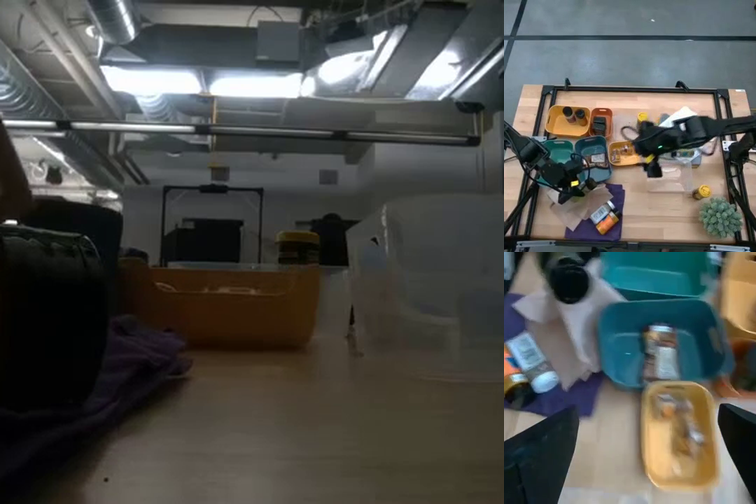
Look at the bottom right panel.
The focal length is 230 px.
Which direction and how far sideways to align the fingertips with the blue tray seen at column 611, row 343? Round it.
Lining my fingers up with the blue tray seen at column 611, row 343 takes a sideways move of 4 centimetres to the left.
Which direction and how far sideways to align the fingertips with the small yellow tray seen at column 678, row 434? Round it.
Lining my fingers up with the small yellow tray seen at column 678, row 434 takes a sideways move of 8 centimetres to the right.
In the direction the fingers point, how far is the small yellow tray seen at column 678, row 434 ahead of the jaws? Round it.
The remaining forward travel before the fingers are even with the small yellow tray seen at column 678, row 434 is 23 centimetres.
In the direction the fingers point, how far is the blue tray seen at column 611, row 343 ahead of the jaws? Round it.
Looking down the gripper's axis, the fingertips are behind the blue tray seen at column 611, row 343 by 34 centimetres.
